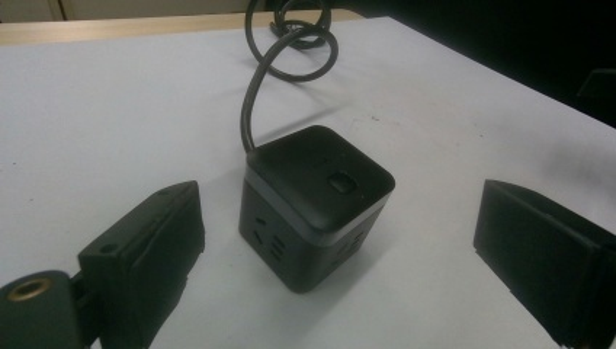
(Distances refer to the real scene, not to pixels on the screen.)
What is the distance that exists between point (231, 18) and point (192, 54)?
0.559 feet

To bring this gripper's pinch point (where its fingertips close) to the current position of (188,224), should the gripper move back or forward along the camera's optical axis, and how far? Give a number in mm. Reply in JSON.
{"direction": "back", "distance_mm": 38}

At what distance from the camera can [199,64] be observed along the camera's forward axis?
31.2 centimetres

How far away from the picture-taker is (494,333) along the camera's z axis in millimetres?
176

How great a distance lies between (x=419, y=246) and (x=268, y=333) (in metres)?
0.114

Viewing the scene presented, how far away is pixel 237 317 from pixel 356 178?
0.291ft

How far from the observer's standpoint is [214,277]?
0.535 ft

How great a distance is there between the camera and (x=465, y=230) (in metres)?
0.230

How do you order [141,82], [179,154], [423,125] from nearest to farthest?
[179,154] → [141,82] → [423,125]

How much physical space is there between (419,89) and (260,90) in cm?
20.3

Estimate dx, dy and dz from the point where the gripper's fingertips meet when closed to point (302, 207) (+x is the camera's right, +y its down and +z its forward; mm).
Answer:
(-12, 6, 21)

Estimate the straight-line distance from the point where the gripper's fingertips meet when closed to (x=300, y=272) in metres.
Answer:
0.058

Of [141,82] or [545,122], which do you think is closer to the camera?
[141,82]

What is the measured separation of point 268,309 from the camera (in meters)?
0.157

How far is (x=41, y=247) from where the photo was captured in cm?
15.4

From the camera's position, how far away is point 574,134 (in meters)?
0.393

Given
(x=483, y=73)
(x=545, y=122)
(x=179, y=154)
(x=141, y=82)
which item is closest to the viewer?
(x=179, y=154)

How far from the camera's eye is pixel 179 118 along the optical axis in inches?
9.77

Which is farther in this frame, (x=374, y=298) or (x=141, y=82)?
(x=141, y=82)

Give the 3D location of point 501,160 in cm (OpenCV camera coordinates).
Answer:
(19.2, -1.4, 31.1)

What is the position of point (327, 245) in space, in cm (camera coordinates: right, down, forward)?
(0.8, 3.0, 13.7)

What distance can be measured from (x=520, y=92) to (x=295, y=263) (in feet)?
1.551

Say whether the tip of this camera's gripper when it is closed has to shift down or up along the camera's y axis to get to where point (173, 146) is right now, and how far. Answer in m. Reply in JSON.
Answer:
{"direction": "up", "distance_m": 0.028}

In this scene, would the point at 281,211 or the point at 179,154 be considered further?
the point at 179,154

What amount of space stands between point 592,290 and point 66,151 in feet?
0.834

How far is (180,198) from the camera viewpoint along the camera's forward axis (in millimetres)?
74

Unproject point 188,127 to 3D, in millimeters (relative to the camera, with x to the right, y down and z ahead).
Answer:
(-93, -37, 243)
